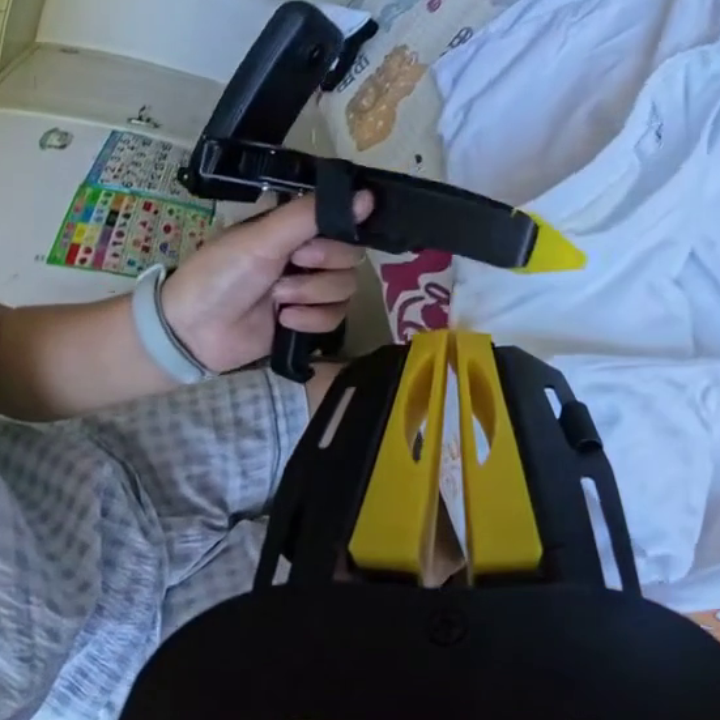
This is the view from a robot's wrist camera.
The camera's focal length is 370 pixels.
In the real scene, the surface at [258, 245] and the surface at [228, 242] are separated by 1.9 centimeters, point to point.
The distance from the camera to the surface at [204, 97] is 197.5 centimeters.
The range from the camera to the surface at [197, 120] is 183.5 centimeters.
Depth comparison of the surface at [258, 245] and the surface at [375, 407]: the farther is the surface at [258, 245].
The real-world distance between the surface at [699, 497] and the surface at [204, 97] is approximately 283.3 centimeters.
When the surface at [370, 28] and the surface at [228, 242] are compared by camera distance, the farther is the surface at [370, 28].
